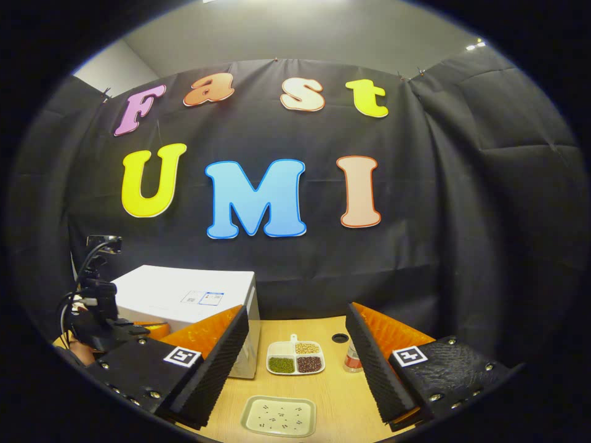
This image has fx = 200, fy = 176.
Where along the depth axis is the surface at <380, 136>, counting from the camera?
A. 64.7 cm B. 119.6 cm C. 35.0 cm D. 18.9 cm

A

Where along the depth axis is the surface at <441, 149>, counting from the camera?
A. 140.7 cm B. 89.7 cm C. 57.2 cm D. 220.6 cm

C

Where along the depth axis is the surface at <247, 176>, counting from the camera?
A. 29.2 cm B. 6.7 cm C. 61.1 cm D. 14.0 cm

C

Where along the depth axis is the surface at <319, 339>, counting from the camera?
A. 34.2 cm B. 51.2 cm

B

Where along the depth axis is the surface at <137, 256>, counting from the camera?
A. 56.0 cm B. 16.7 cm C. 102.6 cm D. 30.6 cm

A

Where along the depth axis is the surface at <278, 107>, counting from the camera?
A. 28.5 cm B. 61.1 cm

B

